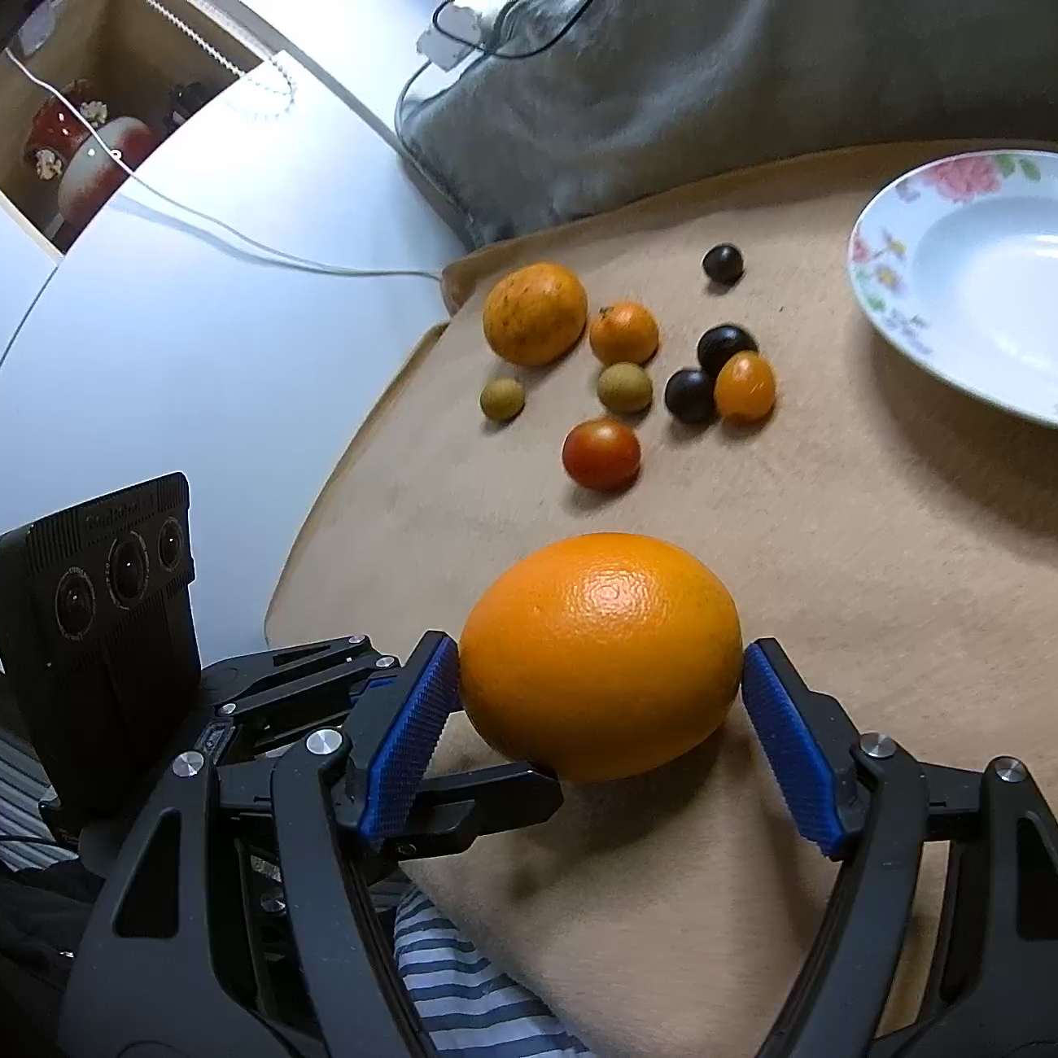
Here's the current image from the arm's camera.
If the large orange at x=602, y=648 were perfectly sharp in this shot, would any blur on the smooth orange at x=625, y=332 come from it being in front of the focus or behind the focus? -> behind the focus
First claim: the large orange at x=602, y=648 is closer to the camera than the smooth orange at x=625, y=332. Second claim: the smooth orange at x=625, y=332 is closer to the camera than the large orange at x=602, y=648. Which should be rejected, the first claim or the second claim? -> the second claim
